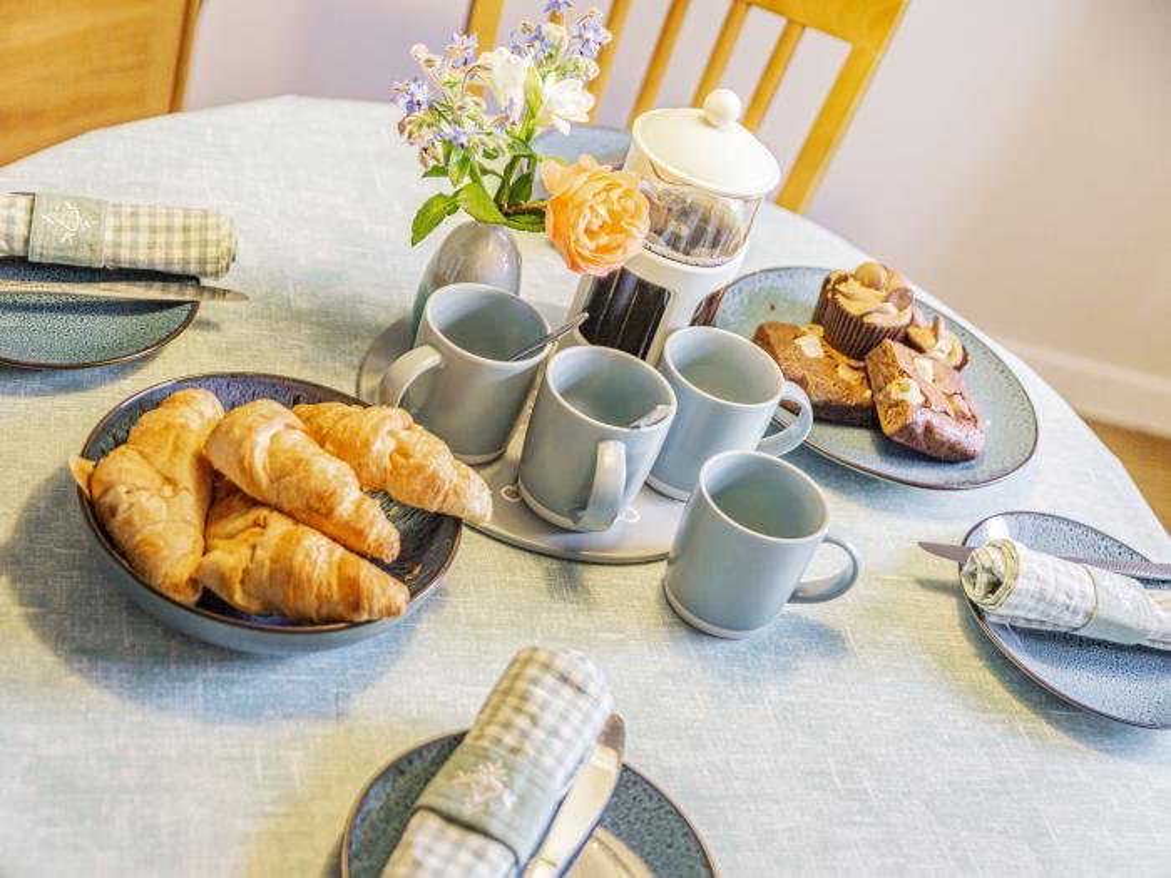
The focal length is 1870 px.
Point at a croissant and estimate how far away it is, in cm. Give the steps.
Pixel: (158, 490)
Edges: (151, 584), (168, 397)
Size in pixels = √((168 − 151)² + (584 − 397)²) = 188 px
Real size ≈ 10.0 cm
Depth = focal length × real size / size in pixels = 1870 × 10.0 / 188 = 99.5 cm
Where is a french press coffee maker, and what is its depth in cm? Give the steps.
Pixel: (683, 223)
Edges: (623, 350), (736, 99)
Size in pixels = √((736 − 623)² + (350 − 99)²) = 275 px
Real size ≈ 17.8 cm
Depth = focal length × real size / size in pixels = 1870 × 17.8 / 275 = 121.0 cm
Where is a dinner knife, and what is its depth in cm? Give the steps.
Pixel: (1093, 562)
Edges: (919, 546), (1170, 572)
Size in pixels = √((1170 − 919)² + (572 − 546)²) = 252 px
Real size ≈ 17.0 cm
Depth = focal length × real size / size in pixels = 1870 × 17.0 / 252 = 126.2 cm
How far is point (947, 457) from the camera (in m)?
1.32
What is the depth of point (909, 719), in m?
1.13
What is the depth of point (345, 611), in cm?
98.5
